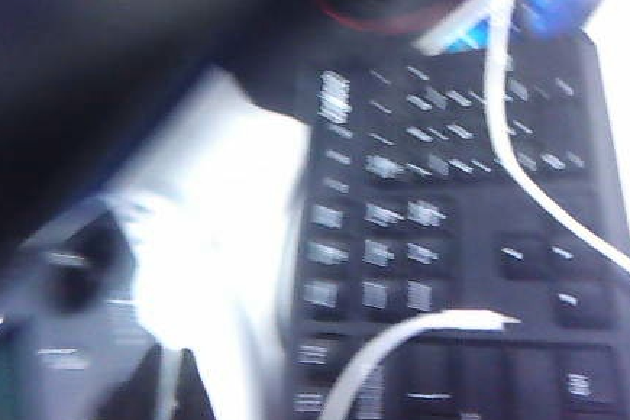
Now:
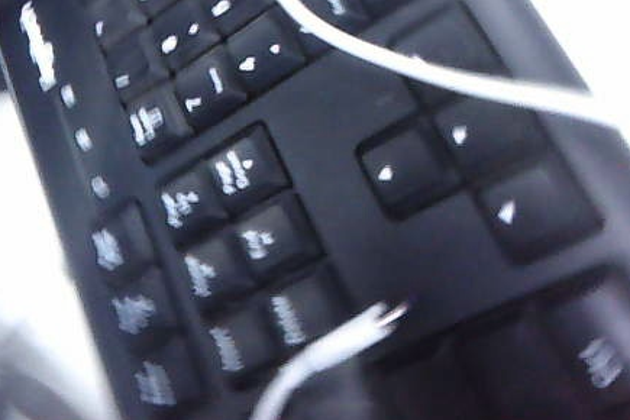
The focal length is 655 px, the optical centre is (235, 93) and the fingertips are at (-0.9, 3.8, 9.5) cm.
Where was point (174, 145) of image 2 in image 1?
[395, 185]
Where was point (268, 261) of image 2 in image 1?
[428, 266]
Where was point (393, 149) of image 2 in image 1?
[522, 244]
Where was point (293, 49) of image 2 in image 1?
[492, 172]
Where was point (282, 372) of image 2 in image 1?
[408, 320]
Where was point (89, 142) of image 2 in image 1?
[344, 160]
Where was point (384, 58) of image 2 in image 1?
[541, 199]
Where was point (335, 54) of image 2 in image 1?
[514, 185]
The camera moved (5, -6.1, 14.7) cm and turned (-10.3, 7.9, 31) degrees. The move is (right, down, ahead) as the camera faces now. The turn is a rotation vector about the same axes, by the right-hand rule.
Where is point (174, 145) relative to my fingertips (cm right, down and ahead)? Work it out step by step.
In image 1: (395, 185)
Lens distortion: small
With the camera's turn undone = (395, 185) rotated by (10.3, -7.9, -31) degrees = (299, 2)
Shift in y = 2 − 145 = -143 px
Pixels from centre = 2 − 93 = -91 px
Depth = (focal length × move down − pixels from centre × move ahead) ÷ shift = (655 × (-6.1) − (-91) × 14.7) ÷ (-143) = (-3995.5 − (-1337.7)) ÷ (-143) = -2657.8 ÷ (-143) = 18.6 cm
Right of the camera = (x − centre x) × depth ÷ focal length = (174 − 235) × 18.6 ÷ 655 = -1.7 cm
Down from the camera = (y − centre y) × depth ÷ focal length = (145 − 93) × 18.6 ÷ 655 = 1.5 cm
From the fingertips = (right, down, depth) − fingertips = (-1.7, 1.5, 18.6) − (-0.9, 3.8, 9.5) = (-0.8, -2.3, 9.1) cm
Between the fingers? no
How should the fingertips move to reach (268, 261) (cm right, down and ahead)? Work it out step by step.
In image 1: (428, 266)
Lens distortion: small
With the camera's turn undone = (428, 266) rotated by (10.3, -7.9, -31) degrees = (362, 53)
Shift in y = 53 − 261 = -208 px
Pixels from centre = 53 − 93 = -40 px
Depth = (focal length × move down − pixels from centre × move ahead) ÷ shift = (655 × (-6.1) − (-40) × 14.7) ÷ (-208) = (-3995.5 − (-588)) ÷ (-208) = -3407.5 ÷ (-208) = 16.4 cm
Right of the camera = (x − centre x) × depth ÷ focal length = (268 − 235) × 16.4 ÷ 655 = 0.8 cm
Down from the camera = (y − centre y) × depth ÷ focal length = (261 − 93) × 16.4 ÷ 655 = 4.2 cm
From the fingertips = (right, down, depth) − fingertips = (0.8, 4.2, 16.4) − (-0.9, 3.8, 9.5) = (1.7, 0.4, 6.9) cm
Between the fingers? no
